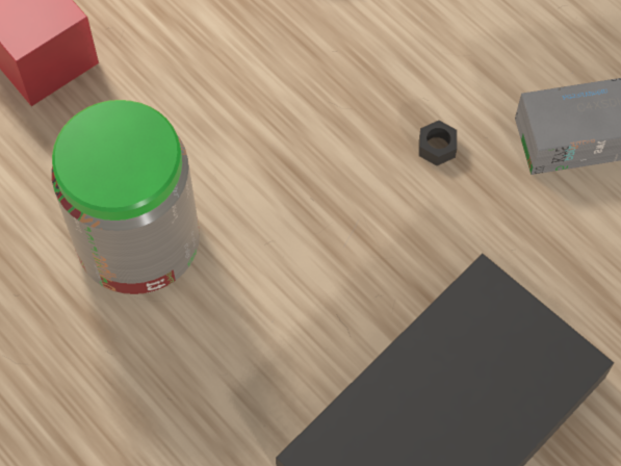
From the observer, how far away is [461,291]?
878 mm

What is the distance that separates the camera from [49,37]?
927mm

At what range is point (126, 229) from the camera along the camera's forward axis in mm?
816

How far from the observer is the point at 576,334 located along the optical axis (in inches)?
34.06

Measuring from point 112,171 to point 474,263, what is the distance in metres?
0.243

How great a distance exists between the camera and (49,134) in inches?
37.87

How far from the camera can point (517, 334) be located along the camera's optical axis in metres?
0.865

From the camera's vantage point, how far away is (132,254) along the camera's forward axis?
0.847 m

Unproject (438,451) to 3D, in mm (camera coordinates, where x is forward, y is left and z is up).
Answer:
(831, -78, -133)

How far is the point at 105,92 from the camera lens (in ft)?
3.207

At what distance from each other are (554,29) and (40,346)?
434 mm

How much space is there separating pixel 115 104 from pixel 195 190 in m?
0.128

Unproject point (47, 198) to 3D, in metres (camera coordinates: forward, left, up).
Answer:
(0.940, 0.182, 0.024)

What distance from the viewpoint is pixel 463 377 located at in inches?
33.56

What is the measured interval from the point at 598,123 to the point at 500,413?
218 mm

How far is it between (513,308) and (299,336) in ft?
0.460

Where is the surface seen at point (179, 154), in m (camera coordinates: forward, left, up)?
(0.817, 0.079, 0.047)

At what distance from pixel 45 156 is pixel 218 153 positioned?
0.399 feet
